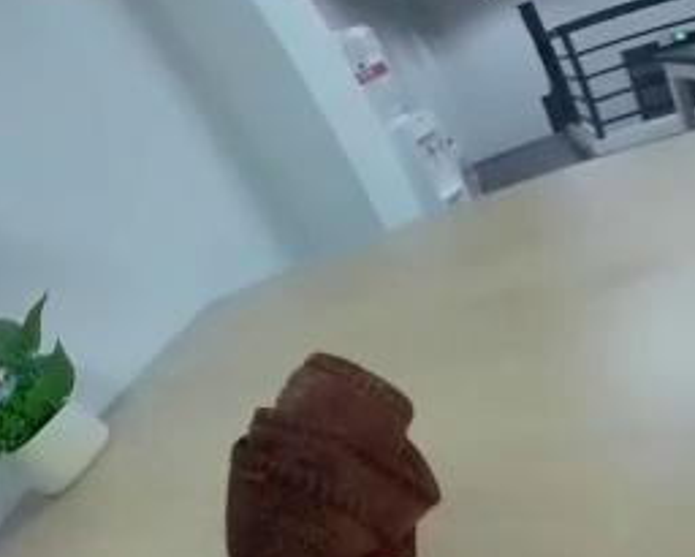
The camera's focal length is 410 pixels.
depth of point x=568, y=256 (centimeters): 35.4
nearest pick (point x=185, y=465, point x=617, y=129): point x=185, y=465
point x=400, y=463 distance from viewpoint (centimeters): 9.7
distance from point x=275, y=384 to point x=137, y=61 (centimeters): 97.8
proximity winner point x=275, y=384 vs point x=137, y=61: point x=275, y=384
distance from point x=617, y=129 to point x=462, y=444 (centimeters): 350.1
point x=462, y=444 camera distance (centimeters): 21.9
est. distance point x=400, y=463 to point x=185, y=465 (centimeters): 30.3
